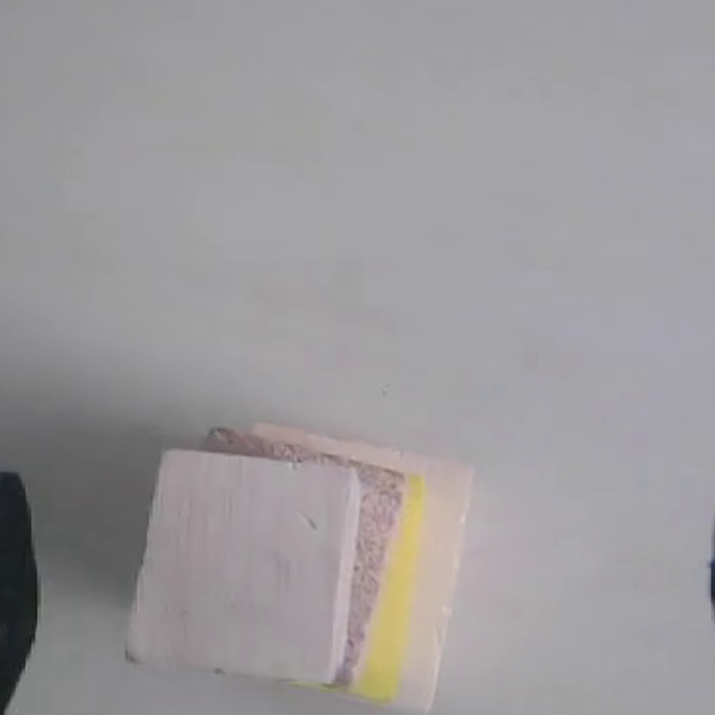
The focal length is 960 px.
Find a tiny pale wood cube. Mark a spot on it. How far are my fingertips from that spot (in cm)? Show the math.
Where the fingertips would meet: pixel (374, 540), depth ≈ 12.0 cm
Tiny pale wood cube: pixel (245, 574), depth ≈ 18.8 cm
Forward = object depth − fingertip depth = 18.8 − 12.0 = 6.8 cm
Right of the fingertips ≈ -2.4 cm
Down from the fingertips ≈ 2.5 cm
Distance = √(forward² + right² + down²) = √(6.8² + (-2.4)² + 2.5²) = 7.6 cm
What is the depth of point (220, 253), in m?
0.45
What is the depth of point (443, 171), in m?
0.46
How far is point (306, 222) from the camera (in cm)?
45.4
